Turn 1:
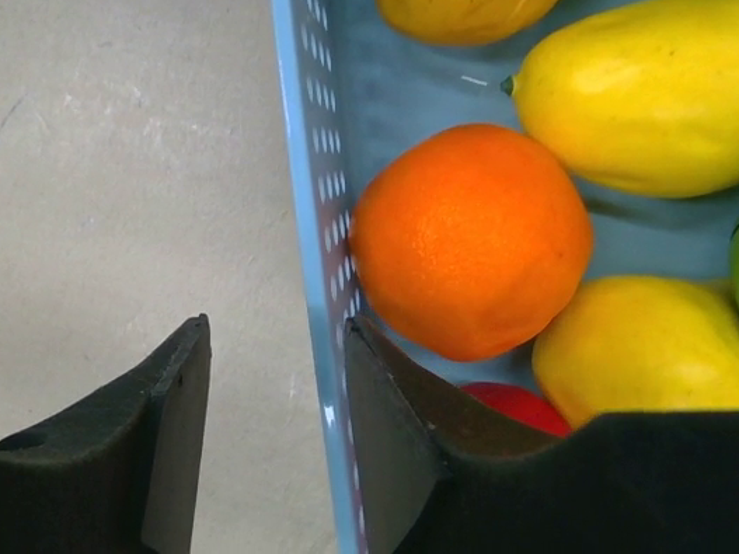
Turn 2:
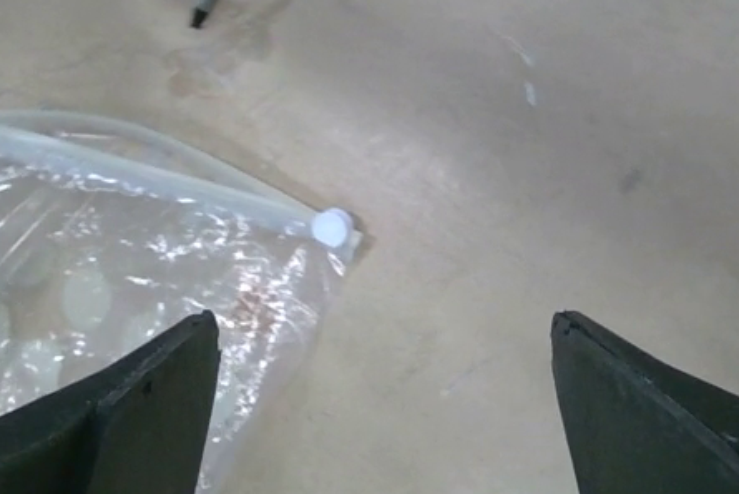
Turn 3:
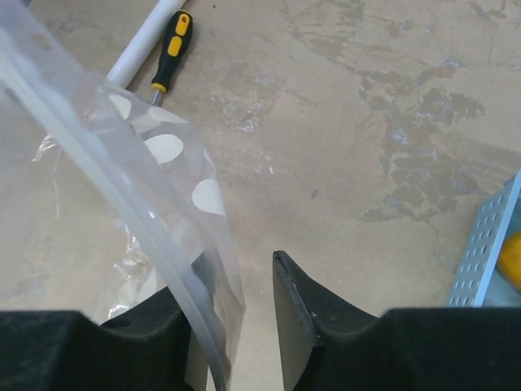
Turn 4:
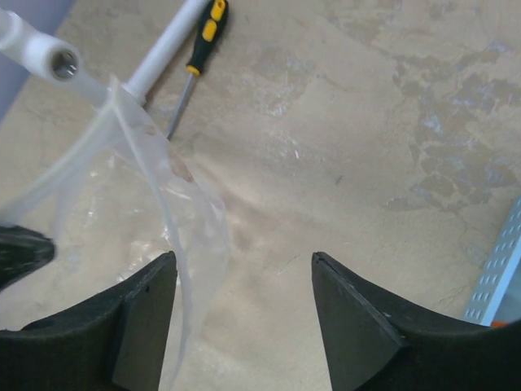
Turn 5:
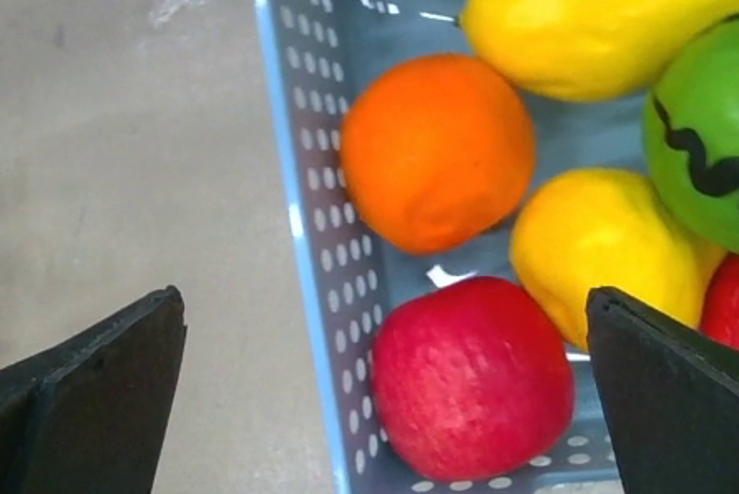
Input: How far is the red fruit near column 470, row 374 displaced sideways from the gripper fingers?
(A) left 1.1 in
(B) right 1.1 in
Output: (B)
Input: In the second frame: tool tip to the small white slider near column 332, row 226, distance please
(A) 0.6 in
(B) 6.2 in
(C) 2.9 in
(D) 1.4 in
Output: (B)
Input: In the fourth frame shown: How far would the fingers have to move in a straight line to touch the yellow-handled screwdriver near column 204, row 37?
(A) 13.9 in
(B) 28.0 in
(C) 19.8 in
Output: (A)
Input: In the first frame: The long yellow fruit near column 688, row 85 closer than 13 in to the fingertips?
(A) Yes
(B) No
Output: (A)
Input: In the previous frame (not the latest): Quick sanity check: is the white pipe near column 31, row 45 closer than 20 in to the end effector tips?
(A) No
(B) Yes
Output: (B)
